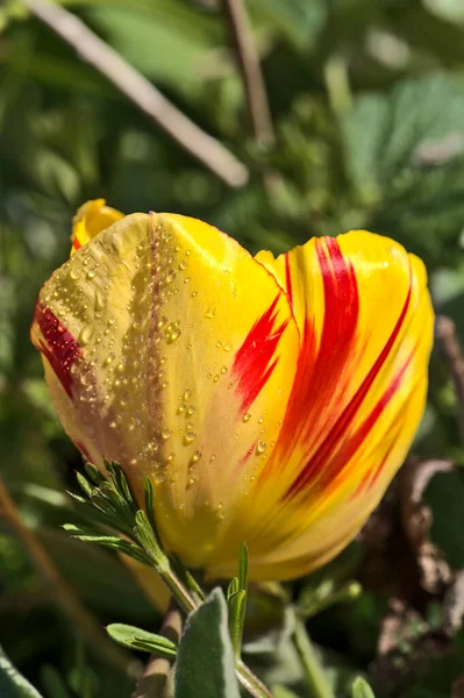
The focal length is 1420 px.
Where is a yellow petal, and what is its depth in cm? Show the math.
Pixel: (172, 368)
Edges: (127, 218), (228, 560)
Apparent size = sqrt((228 - 127)**2 + (560 - 218)**2) = 357 px
True size ~ 5.9 cm
Distance from the camera = focal length * true size / apparent size = 1420 * 5.9 / 357 = 23.5 cm
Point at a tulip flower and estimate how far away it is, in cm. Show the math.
Pixel: (237, 378)
Edges: (45, 287), (401, 458)
Apparent size = sqrt((401 - 45)**2 + (458 - 287)**2) = 395 px
True size ~ 6.7 cm
Distance from the camera = focal length * true size / apparent size = 1420 * 6.7 / 395 = 24.1 cm
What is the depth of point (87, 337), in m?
0.238
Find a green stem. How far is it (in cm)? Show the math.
Pixel: (191, 606)
Edges: (154, 561), (263, 697)
Apparent size = sqrt((263 - 154)**2 + (697 - 561)**2) = 174 px
True size ~ 2.9 cm
Distance from the camera = focal length * true size / apparent size = 1420 * 2.9 / 174 = 23.7 cm
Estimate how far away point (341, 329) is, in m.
0.240
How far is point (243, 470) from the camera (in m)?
0.240
